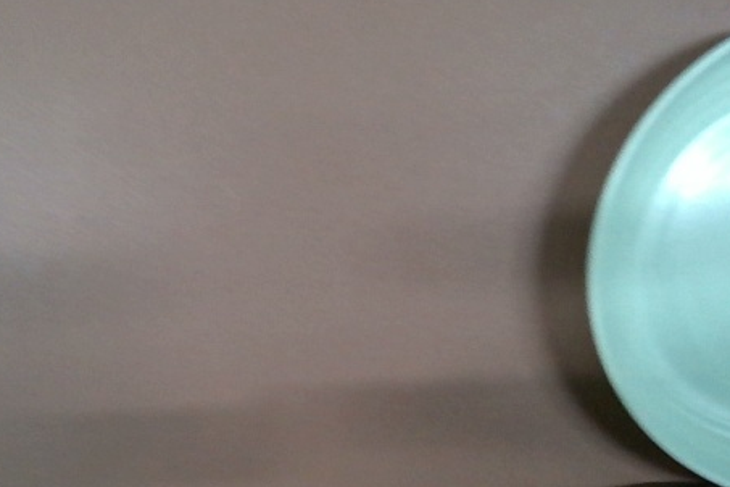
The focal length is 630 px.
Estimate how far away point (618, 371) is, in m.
0.249
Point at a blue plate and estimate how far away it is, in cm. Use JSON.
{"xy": [696, 231], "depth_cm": 25.5}
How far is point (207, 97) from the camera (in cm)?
26.6
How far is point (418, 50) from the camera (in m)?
0.258
